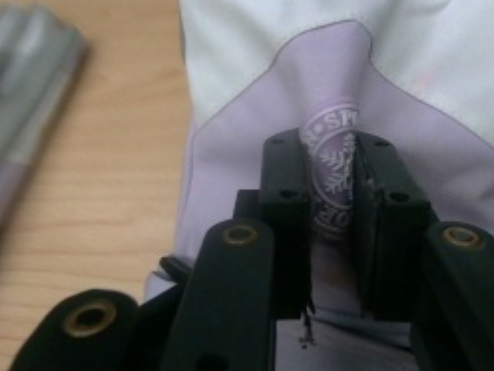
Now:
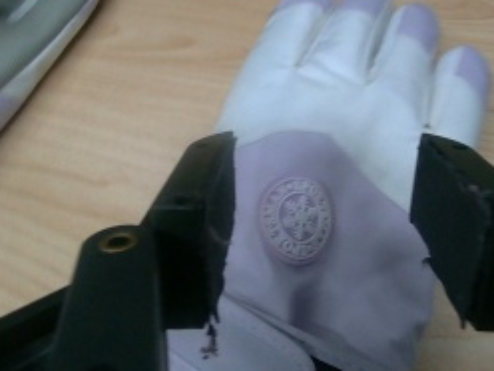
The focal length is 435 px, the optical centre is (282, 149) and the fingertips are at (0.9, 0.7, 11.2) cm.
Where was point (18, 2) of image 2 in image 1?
[2, 74]
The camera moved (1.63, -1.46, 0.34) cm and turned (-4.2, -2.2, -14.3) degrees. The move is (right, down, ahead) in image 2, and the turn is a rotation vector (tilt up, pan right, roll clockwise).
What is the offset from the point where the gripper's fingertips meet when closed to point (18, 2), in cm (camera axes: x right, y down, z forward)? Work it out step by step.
Match in image 1: (2, 74)
Lens distortion: small
Without the rotation = (2, 74) rotated by (4.2, 2.2, 14.3) degrees = (50, -22)
Disparity in x = 50 - 18 = 32 px
Pixels from centre = 50 - 282 = -232 px
Depth = (focal length * move right - pixels from centre * move ahead) / disparity = (435 * 1.63 - (-232) * 0.34) / 32 = (709.05 - (-78.88)) / 32 = 787.93 / 32 = 24.6 cm
Right of the camera: about -15.1 cm
Down from the camera: about -8.4 cm
From the fingertips = (right, down, depth) - fingertips = (-15.1, -8.4, 24.6) - (0.9, 0.7, 11.2) = (-16.0, -9.1, 13.4) cm
Would the fingertips close on that exact spot? no
